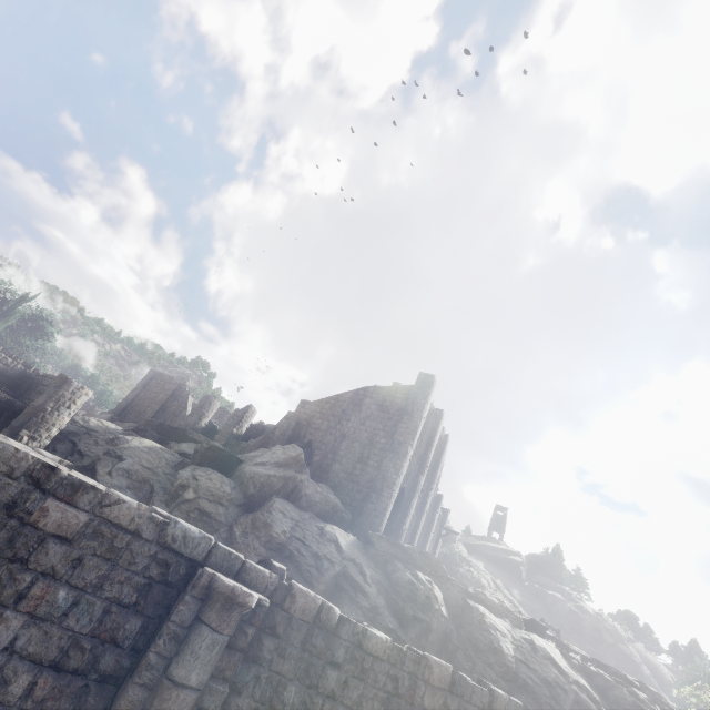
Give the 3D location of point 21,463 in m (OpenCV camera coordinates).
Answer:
(-4.63, 1.50, 4.93)

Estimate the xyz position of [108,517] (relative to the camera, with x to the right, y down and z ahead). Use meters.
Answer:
(-3.65, 2.40, 5.25)

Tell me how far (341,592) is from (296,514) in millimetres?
3904

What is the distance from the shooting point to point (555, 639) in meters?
19.8

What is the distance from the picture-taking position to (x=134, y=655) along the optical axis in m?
5.05

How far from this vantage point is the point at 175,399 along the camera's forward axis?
35219 millimetres

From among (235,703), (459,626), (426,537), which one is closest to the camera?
(235,703)

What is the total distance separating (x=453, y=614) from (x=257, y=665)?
1462 cm

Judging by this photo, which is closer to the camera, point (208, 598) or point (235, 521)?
point (208, 598)

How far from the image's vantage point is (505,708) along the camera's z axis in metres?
7.87

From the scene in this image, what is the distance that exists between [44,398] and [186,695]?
1903cm

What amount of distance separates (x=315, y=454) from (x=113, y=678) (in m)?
22.1

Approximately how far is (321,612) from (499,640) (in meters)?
13.3

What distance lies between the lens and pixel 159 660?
4895 mm

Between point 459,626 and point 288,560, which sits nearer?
point 288,560

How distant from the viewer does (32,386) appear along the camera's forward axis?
2056cm

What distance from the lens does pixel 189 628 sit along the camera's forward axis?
5.15m

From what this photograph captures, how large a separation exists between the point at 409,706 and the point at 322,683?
6.71ft

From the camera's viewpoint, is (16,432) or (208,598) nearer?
(208,598)

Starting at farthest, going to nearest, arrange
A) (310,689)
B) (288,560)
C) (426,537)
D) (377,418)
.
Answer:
(426,537) → (377,418) → (288,560) → (310,689)

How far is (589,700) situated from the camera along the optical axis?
48.7 ft

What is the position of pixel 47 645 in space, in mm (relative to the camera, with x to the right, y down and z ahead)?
(-4021, 3789, 4637)

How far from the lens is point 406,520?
26.5m
